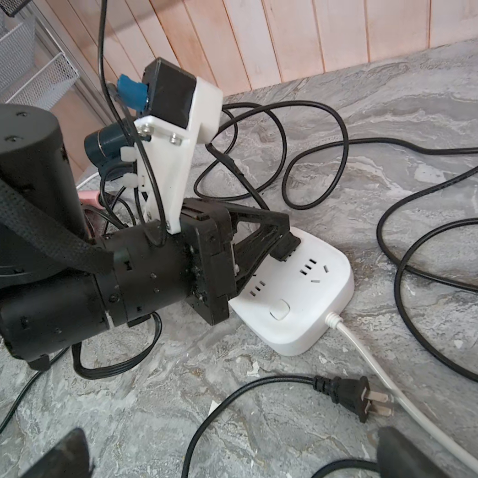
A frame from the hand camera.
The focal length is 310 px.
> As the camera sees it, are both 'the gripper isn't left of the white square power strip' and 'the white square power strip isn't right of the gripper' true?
no
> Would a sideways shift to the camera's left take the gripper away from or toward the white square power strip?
away from
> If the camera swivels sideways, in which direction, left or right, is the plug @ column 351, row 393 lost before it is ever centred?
left
